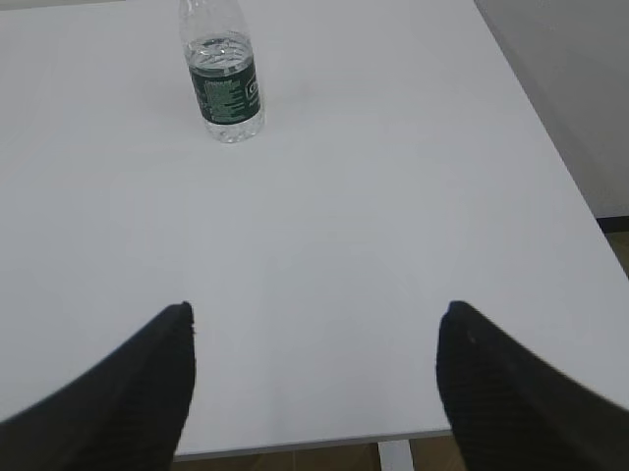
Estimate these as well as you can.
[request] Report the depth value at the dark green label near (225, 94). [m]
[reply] 0.437
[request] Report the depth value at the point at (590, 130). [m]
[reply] 0.929
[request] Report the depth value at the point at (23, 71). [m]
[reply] 0.548
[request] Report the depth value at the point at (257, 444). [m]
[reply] 0.302
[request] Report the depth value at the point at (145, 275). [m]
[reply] 0.383
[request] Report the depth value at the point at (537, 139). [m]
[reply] 0.470
